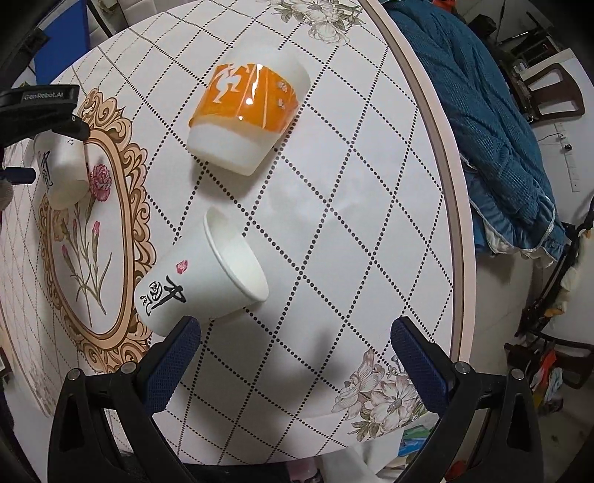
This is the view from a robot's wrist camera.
Please tell me the depth of the orange-and-white cup at 247,112 as seen from the camera. In centimetres, please.
About 11.8 centimetres
Which one is closer up, the white paper cup at 202,277 or the spot at 287,369?
The white paper cup at 202,277
The spot at 208,327 — depth? In centimetres, please.
About 18.8 centimetres
